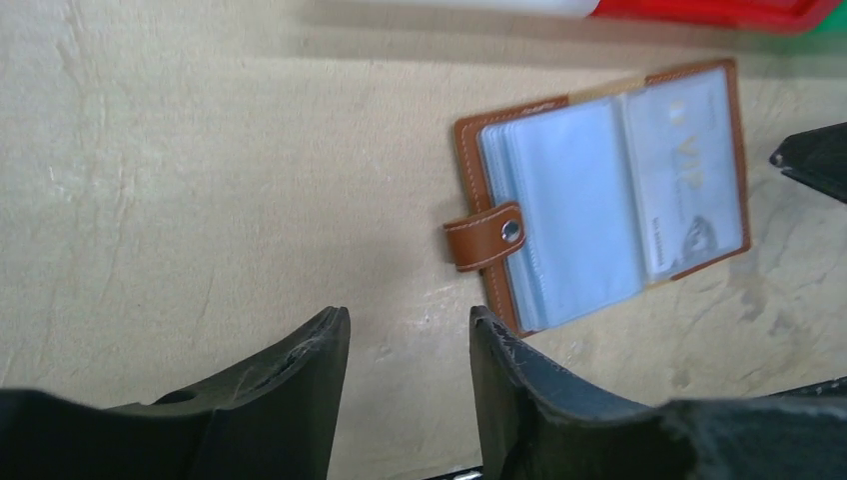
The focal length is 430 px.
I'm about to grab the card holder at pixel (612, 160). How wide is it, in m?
0.101 m
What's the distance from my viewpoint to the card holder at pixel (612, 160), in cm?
19.6 cm
